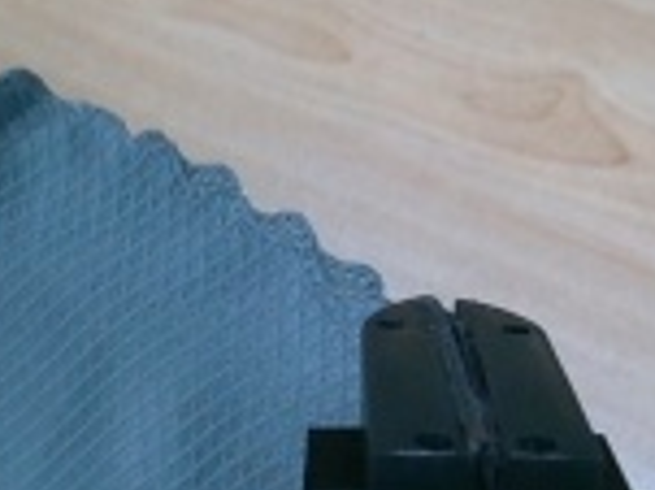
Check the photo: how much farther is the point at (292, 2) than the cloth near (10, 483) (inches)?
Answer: 3.9
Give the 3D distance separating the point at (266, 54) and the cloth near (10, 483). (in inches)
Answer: 4.8
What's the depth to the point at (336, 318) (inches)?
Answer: 4.8
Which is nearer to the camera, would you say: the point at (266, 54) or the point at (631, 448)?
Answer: point at (631, 448)
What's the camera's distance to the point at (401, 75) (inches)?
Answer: 8.5
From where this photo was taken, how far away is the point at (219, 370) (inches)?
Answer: 5.1
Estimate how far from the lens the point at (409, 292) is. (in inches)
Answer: 7.2
